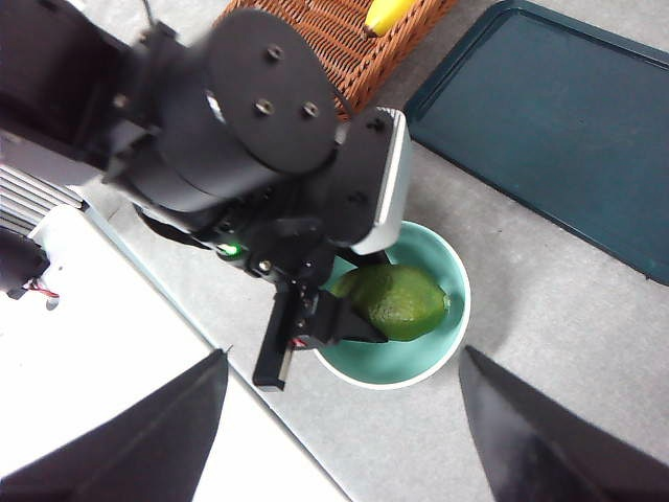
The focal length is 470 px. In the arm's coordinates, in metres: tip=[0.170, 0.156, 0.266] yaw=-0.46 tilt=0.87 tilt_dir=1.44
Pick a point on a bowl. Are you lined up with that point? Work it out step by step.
Bowl: pixel (439, 346)
Where the gripper would land if lowered straight down: (466, 430)
Offset right in the picture: about -0.008 m
Offset up in the picture: about 0.052 m
Picture right, in the arm's axes = (cos(yaw), sin(yaw)) = (cos(-0.46), sin(-0.46)) = (0.896, -0.444)
Picture up, in the arm's axes = (-sin(yaw), cos(yaw)) = (0.444, 0.896)
Move = offset right * picture right + offset up * picture up = -0.008 * (0.896, -0.444) + 0.052 * (0.444, 0.896) = (0.016, 0.050) m
Goal = tip + move = (0.170, 0.156) + (0.016, 0.050) = (0.186, 0.206) m
Length of the move = sqrt(0.016^2 + 0.050^2) = 0.052 m
Lined up (within 0.02 m)? 0.052 >= 0.02, so no
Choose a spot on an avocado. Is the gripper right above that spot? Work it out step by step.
Avocado: pixel (397, 301)
Where the gripper would land if lowered straight down: (466, 430)
Offset right in the picture: about -0.026 m
Offset up in the picture: about 0.072 m
Picture right, in the arm's axes = (cos(yaw), sin(yaw)) = (cos(-0.46), sin(-0.46)) = (0.896, -0.444)
Picture up, in the arm's axes = (-sin(yaw), cos(yaw)) = (0.444, 0.896)
Move = offset right * picture right + offset up * picture up = -0.026 * (0.896, -0.444) + 0.072 * (0.444, 0.896) = (0.009, 0.076) m
Goal = tip + move = (0.170, 0.156) + (0.009, 0.076) = (0.179, 0.232) m
Length of the move = sqrt(0.009^2 + 0.076^2) = 0.077 m
Lined up (within 0.02 m)? 0.077 >= 0.02, so no
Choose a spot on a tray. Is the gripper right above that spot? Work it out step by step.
Tray: pixel (554, 126)
Where the gripper would land if lowered straight down: (466, 430)
Offset right in the picture: about 0.095 m
Offset up in the picture: about 0.230 m
Picture right, in the arm's axes = (cos(yaw), sin(yaw)) = (cos(-0.46), sin(-0.46)) = (0.896, -0.444)
Picture up, in the arm's axes = (-sin(yaw), cos(yaw)) = (0.444, 0.896)
Move = offset right * picture right + offset up * picture up = 0.095 * (0.896, -0.444) + 0.230 * (0.444, 0.896) = (0.187, 0.164) m
Goal = tip + move = (0.170, 0.156) + (0.187, 0.164) = (0.357, 0.320) m
Length of the move = sqrt(0.187^2 + 0.164^2) = 0.249 m
Lined up (within 0.02 m)? 0.249 >= 0.02, so no
